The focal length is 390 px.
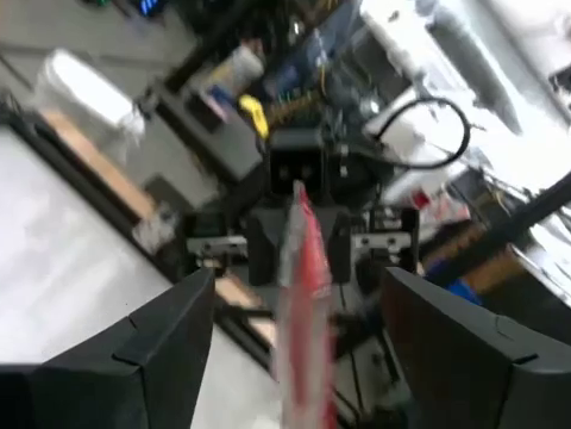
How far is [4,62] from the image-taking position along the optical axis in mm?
2267

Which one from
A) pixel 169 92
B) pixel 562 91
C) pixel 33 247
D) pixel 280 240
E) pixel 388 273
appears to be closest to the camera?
pixel 388 273

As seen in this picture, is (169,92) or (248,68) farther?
(248,68)

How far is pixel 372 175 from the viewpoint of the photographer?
0.365 m

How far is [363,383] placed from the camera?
326.8 cm

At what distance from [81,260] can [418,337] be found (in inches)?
23.64

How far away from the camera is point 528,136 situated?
399.1 cm

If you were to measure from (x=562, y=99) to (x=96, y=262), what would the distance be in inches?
169.37

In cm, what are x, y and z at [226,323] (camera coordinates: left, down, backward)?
(11.8, 21.7, -75.9)

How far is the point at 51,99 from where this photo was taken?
1.431 m

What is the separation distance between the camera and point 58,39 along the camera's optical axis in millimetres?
3035

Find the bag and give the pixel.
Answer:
(303, 286)

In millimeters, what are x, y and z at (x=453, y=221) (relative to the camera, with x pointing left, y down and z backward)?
(-1981, 79, -4653)

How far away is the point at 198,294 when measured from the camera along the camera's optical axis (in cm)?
8.4

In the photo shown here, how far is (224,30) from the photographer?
3.278 feet

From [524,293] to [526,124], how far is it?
1.711 metres

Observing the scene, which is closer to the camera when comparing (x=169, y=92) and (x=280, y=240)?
(x=280, y=240)

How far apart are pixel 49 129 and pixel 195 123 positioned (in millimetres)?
395
